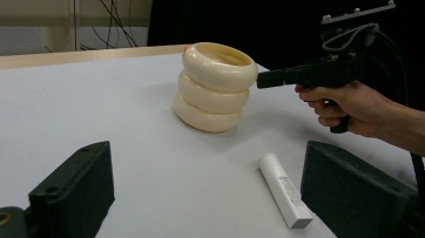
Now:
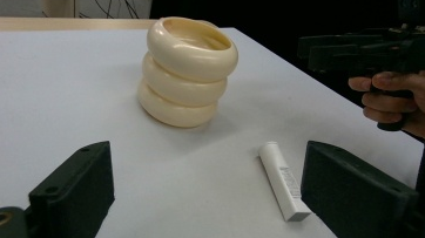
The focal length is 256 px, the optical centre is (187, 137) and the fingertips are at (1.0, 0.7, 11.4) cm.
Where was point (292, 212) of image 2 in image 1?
[295, 219]
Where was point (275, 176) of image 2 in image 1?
[276, 185]
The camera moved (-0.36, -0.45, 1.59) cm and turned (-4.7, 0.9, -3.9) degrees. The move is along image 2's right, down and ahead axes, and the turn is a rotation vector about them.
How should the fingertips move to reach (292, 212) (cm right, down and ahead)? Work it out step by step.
Same point in image 1: (295, 219)
Lens distortion: small
Without the rotation = (295, 219) rotated by (4.7, -0.9, 3.9) degrees = (283, 203)
Parallax in x = 283 - 292 = -9 px, too small to triangulate
Depth ≈ 23.9 cm
Right of the camera = (x - centre x) · depth / focal length = (292 - 187) · 23.9 / 256 = 9.8 cm
Down from the camera = (y - centre y) · depth / focal length = (212 - 137) · 23.9 / 256 = 7.0 cm
From the fingertips = (right, down, depth) - fingertips = (9.8, 7.0, 23.9) - (1.0, 0.7, 11.4) = (8.8, 6.3, 12.5) cm
Between the fingers? no
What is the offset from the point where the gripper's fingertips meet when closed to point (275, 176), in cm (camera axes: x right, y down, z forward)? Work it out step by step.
Same point in image 1: (276, 185)
Lens distortion: small
Without the rotation = (276, 185) rotated by (4.7, -0.9, 3.9) degrees = (268, 169)
Parallax in x = 268 - 275 = -7 px, too small to triangulate
Depth ≈ 26.9 cm
Right of the camera = (x - centre x) · depth / focal length = (275 - 187) · 26.9 / 256 = 9.2 cm
Down from the camera = (y - centre y) · depth / focal length = (176 - 137) · 26.9 / 256 = 4.1 cm
From the fingertips = (right, down, depth) - fingertips = (9.2, 4.1, 26.9) - (1.0, 0.7, 11.4) = (8.2, 3.4, 15.5) cm
Between the fingers? no
